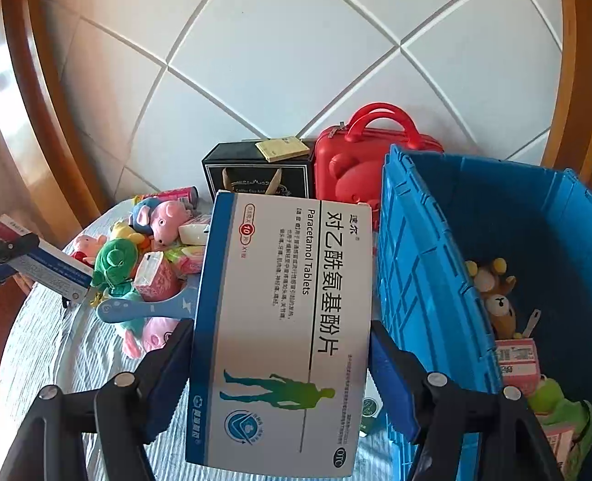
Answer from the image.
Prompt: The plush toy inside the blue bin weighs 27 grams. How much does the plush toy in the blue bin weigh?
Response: 27 grams

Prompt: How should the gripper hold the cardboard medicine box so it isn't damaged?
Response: Hold it by its sides with gentle, even pressure so the cardboard doesn't get crushed.

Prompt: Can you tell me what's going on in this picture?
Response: A gripper holds up a white and blue box of paracetamol tablets over a table with a pile of colorful toys, a red case, a black box and a blue bin with more items inside.

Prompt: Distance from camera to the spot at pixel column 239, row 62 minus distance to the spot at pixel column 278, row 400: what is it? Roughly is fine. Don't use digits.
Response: Fifty centimetres.

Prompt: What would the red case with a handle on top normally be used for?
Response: It is normally used for storing and carrying small belongings.

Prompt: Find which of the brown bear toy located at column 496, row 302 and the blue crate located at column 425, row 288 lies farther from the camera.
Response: The brown bear toy.

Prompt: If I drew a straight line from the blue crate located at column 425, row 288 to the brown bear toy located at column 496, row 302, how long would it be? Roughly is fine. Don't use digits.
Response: Twenty-nine centimetres.

